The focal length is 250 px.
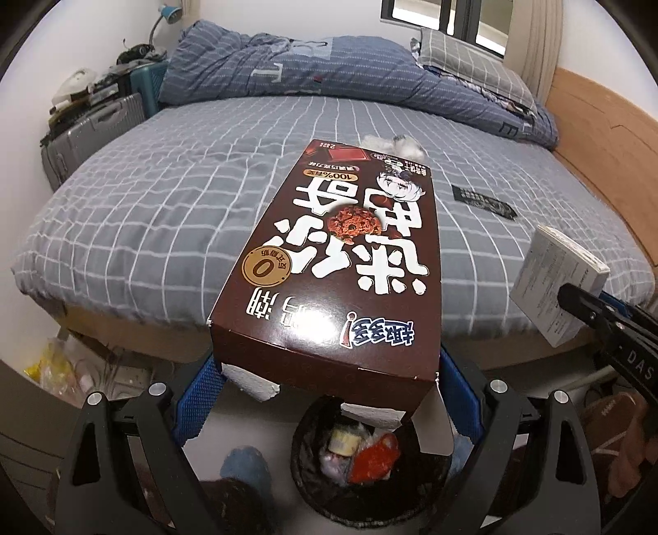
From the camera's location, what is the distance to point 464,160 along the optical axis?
0.480 meters

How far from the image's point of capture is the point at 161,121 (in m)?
0.641

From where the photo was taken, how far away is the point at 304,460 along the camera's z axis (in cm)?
35.1

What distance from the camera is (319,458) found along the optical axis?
1.545 feet

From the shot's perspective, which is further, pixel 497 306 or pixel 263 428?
pixel 263 428

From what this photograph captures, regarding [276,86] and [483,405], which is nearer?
[483,405]

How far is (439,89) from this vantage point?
77.0cm

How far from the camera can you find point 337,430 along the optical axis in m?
0.515

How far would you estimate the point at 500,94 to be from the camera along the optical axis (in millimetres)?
761

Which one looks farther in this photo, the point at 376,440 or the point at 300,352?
the point at 376,440

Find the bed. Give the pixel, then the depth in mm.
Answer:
[123, 214], 257 mm

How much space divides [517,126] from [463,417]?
4.502ft

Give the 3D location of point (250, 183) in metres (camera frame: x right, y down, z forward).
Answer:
(-0.105, -0.119, 0.325)

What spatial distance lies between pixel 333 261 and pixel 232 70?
1.095 metres

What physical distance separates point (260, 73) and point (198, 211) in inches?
34.39

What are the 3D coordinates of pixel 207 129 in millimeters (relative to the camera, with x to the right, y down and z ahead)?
(-306, -362, 525)

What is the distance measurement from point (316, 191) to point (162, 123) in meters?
0.868

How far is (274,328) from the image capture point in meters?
0.087
